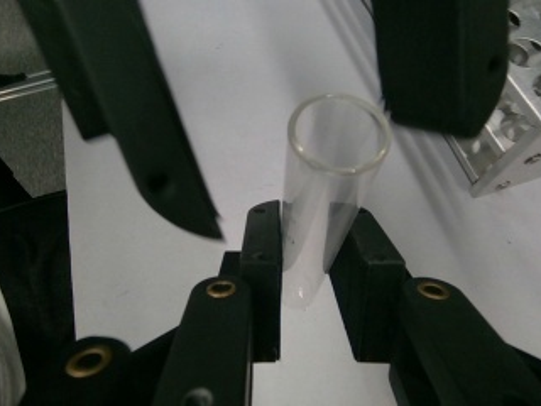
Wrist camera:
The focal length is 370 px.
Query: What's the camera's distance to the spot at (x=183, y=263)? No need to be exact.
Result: 22 cm
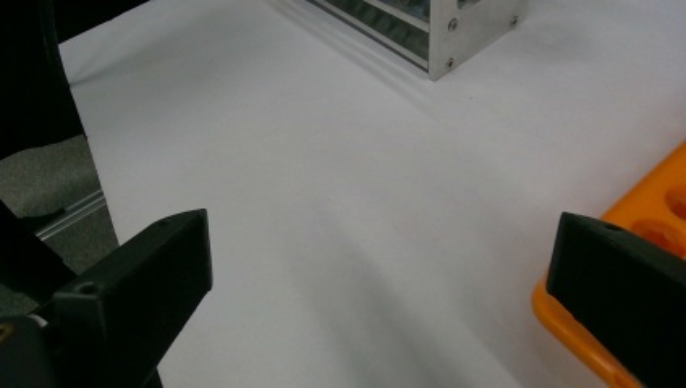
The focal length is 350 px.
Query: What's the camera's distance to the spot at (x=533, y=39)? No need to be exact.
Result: 27 cm
